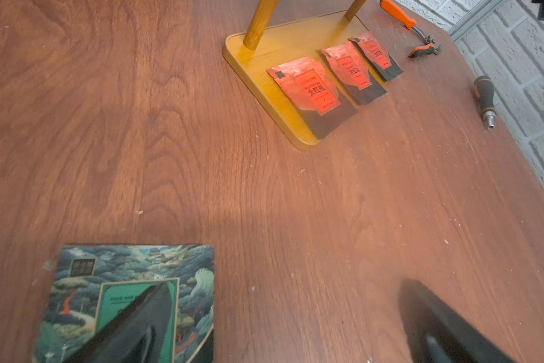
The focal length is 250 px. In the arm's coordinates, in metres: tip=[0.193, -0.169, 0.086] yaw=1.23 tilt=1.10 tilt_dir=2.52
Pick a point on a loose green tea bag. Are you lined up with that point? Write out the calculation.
Loose green tea bag: at (72, 298)
Where the gripper would land if lowered vertically: (224, 301)
Offset right in the image ≈ -0.078 m
Offset up in the image ≈ 0.000 m
Image right, in the arm's axes = (cos(yaw), sin(yaw)) = (cos(1.23), sin(1.23)) = (0.334, 0.942)
Image up, in the arm's axes = (-sin(yaw), cos(yaw)) = (-0.942, 0.334)
Move = offset right × image right + offset up × image up = -0.078 × (0.334, 0.942) + 0.000 × (-0.942, 0.334) = (-0.026, -0.073) m
New position = tip + move = (0.193, -0.169) + (-0.026, -0.073) = (0.167, -0.242) m
Distance to move = √((-0.026)² + (-0.073)²) = 0.077 m
Lined up (within 0.02 m)? 0.077 ≥ 0.02, so no
